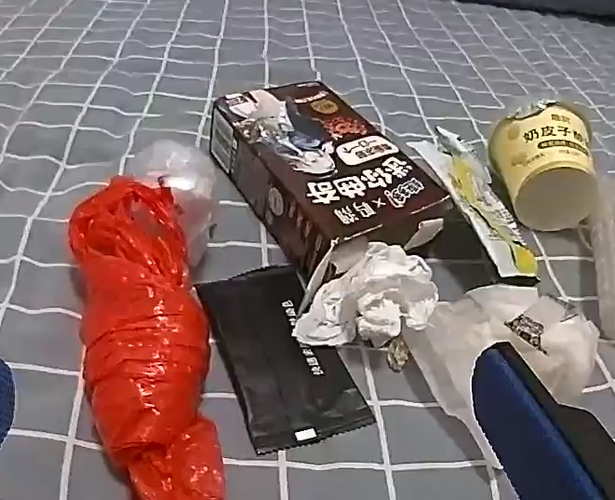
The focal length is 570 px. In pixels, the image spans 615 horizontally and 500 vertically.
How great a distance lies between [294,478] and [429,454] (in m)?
0.07

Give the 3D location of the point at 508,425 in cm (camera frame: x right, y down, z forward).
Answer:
(3.7, 3.3, 9.8)

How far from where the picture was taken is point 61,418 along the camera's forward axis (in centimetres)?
23.7

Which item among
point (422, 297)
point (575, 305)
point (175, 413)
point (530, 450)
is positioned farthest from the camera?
point (575, 305)

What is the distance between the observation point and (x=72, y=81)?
1.518 ft

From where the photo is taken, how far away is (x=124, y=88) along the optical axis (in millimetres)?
467

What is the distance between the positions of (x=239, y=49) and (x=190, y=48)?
0.05m

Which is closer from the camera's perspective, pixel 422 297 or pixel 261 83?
pixel 422 297

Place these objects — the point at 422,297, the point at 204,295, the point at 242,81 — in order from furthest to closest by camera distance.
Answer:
the point at 242,81, the point at 204,295, the point at 422,297

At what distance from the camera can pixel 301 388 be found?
0.914 feet

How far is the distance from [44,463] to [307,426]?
0.12 metres

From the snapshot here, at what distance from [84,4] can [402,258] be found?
1.754ft

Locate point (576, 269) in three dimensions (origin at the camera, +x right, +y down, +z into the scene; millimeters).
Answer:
(194, 17, 382)

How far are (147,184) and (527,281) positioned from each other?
24.9cm

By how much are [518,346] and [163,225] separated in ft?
0.63

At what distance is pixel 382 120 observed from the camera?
48.9cm

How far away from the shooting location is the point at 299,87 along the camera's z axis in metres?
0.41

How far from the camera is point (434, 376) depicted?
0.899 feet

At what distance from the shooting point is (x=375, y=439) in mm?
263

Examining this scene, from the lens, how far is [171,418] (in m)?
0.22

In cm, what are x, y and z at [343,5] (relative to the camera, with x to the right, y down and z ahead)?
(5.5, -32.9, 72.5)

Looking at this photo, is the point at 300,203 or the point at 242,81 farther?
the point at 242,81

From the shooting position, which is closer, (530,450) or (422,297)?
(530,450)
